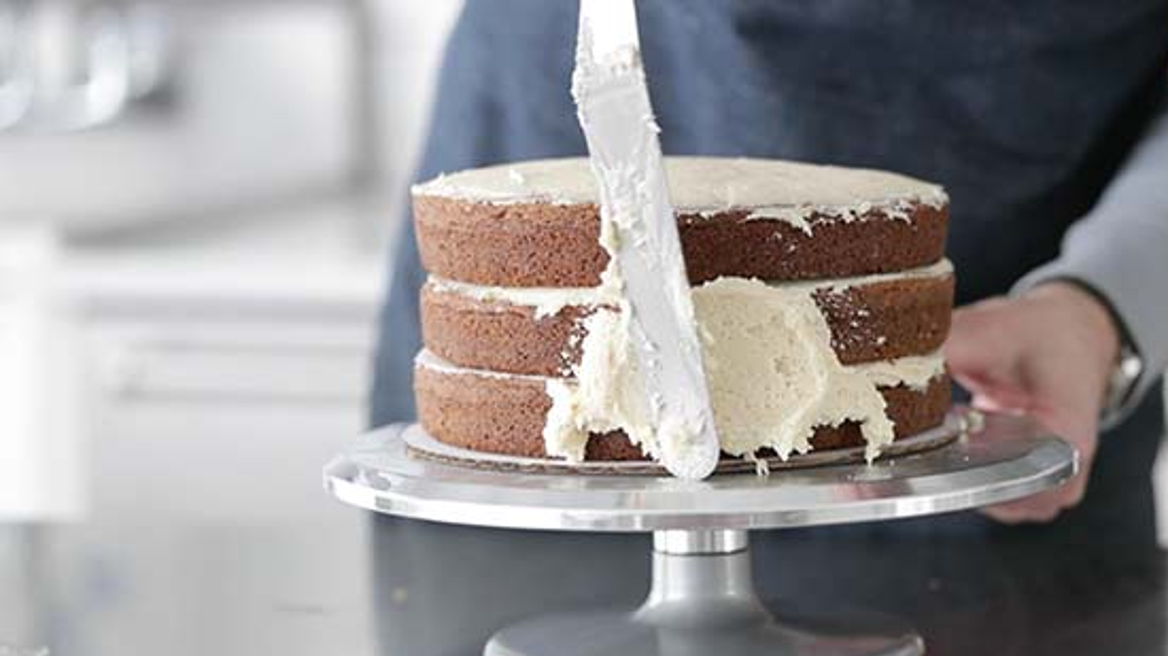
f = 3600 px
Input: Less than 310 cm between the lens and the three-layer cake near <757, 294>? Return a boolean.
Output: true
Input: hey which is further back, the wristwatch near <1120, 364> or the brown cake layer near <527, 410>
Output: wristwatch
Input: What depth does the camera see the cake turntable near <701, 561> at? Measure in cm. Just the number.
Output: 148.8
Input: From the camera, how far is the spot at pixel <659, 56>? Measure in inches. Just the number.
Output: 74.3
